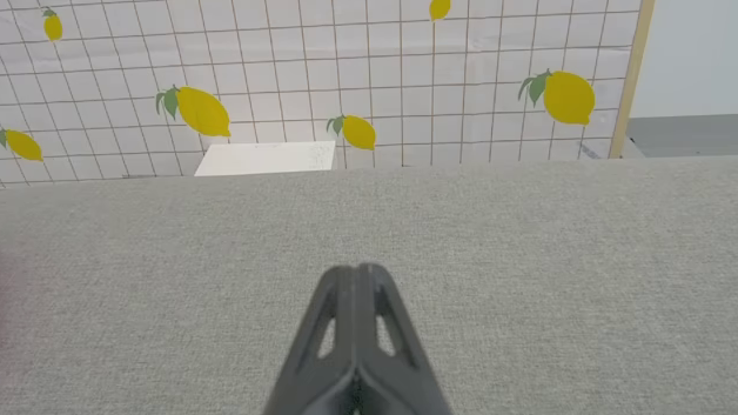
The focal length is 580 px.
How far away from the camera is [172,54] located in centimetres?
89.2

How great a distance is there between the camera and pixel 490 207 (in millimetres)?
395

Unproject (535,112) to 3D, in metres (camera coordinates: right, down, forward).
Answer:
(0.263, -0.153, 0.937)

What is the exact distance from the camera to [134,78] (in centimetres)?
91.4

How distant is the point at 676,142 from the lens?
1.142m

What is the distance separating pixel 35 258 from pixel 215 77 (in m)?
0.594

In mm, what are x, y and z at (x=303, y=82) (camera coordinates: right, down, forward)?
(-105, -200, 917)

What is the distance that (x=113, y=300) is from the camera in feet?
1.072

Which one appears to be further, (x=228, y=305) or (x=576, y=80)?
(x=576, y=80)

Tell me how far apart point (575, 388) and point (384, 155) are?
74.8 centimetres

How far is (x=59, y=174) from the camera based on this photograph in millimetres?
1023

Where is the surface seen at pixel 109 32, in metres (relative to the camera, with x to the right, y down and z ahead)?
(-0.402, -0.273, 0.873)

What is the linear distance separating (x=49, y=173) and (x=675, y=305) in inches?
41.10

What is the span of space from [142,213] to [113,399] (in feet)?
0.583

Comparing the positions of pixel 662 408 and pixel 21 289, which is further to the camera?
pixel 21 289

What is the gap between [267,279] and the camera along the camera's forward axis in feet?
1.096

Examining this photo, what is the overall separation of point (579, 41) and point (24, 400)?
0.848 m

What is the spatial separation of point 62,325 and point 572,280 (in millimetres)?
289

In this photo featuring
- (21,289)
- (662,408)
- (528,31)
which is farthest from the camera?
(528,31)

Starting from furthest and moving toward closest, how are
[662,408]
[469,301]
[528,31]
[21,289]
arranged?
[528,31], [21,289], [469,301], [662,408]

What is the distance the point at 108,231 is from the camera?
395 millimetres

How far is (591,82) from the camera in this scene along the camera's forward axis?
2.983 ft

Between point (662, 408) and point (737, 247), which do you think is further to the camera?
point (737, 247)
